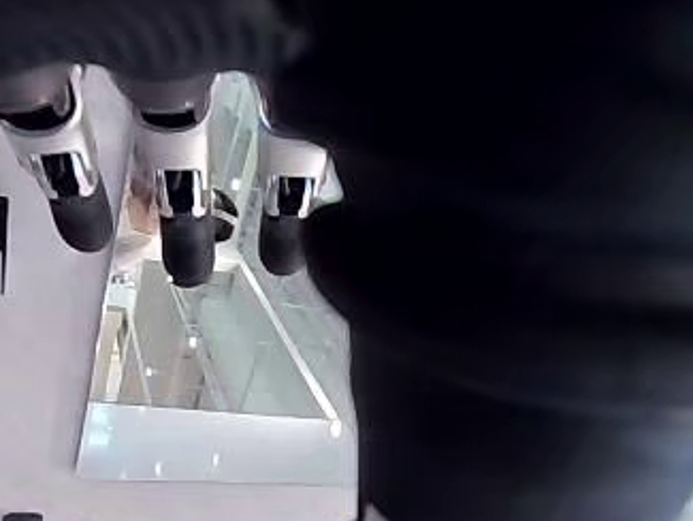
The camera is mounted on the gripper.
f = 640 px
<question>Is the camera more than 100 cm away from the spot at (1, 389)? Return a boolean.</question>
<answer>false</answer>
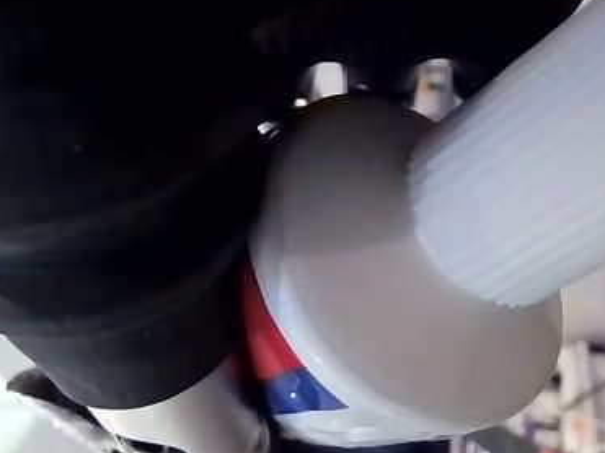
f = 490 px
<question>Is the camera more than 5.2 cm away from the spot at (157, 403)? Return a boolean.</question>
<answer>true</answer>
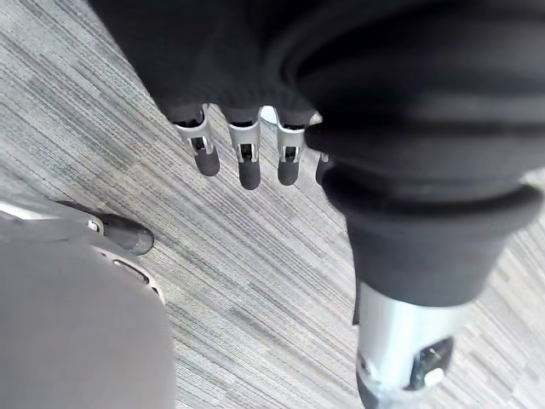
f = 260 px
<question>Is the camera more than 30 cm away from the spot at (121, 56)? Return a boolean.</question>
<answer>true</answer>
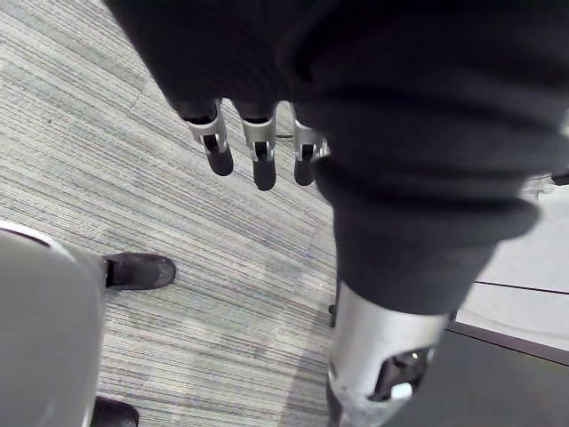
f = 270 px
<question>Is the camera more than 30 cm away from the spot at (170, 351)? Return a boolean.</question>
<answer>true</answer>
